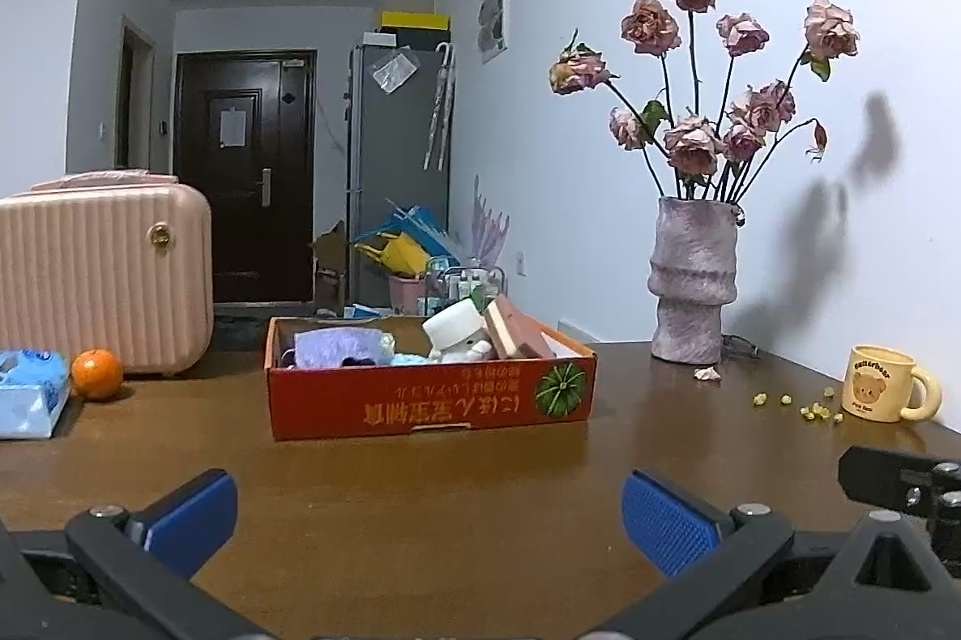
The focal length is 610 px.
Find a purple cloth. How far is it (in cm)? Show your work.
Position in the image: (338, 346)
Endpoints: (292, 350), (394, 344)
Span in the image = sqrt((394 - 292)^2 + (350 - 344)^2) = 102 px
True span ≈ 10.9 cm
Depth = focal length * true span / span in the image = 610 * 10.9 / 102 = 65.2 cm
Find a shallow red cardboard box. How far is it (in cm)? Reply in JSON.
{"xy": [431, 405], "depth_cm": 57.7}
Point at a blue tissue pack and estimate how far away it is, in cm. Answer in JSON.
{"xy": [14, 397], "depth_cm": 48.7}
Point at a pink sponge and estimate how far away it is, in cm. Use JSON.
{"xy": [516, 328], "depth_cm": 63.4}
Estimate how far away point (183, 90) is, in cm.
448.4
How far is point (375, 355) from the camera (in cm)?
58.7
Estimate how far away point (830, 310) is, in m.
0.791
